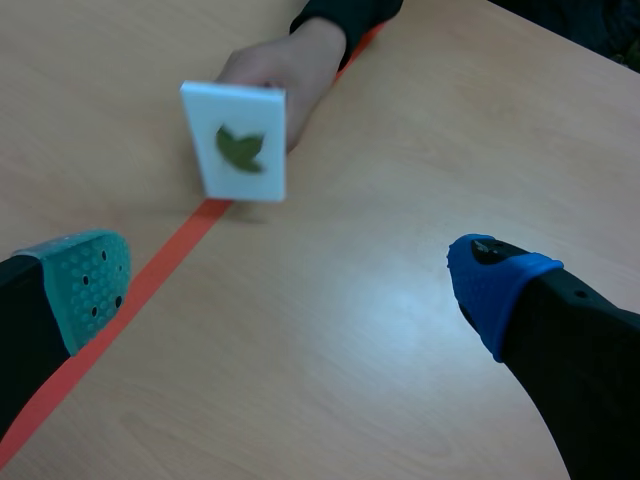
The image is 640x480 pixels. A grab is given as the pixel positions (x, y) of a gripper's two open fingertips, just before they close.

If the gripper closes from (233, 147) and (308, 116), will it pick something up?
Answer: No

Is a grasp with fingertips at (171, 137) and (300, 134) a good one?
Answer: Yes

